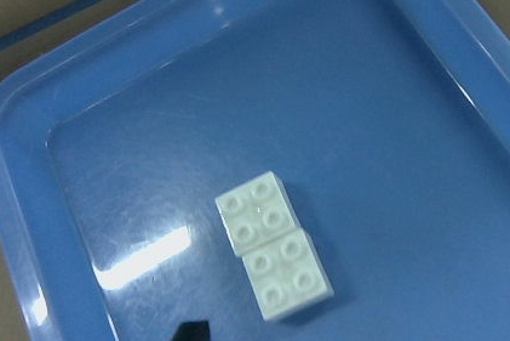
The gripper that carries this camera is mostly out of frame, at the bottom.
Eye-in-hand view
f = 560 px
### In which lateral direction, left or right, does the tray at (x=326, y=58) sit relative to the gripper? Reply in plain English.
Left, I think.

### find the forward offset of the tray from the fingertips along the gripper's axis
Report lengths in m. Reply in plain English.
Still 0.171 m.

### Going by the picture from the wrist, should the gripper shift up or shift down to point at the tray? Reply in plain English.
Up, in its own frame.

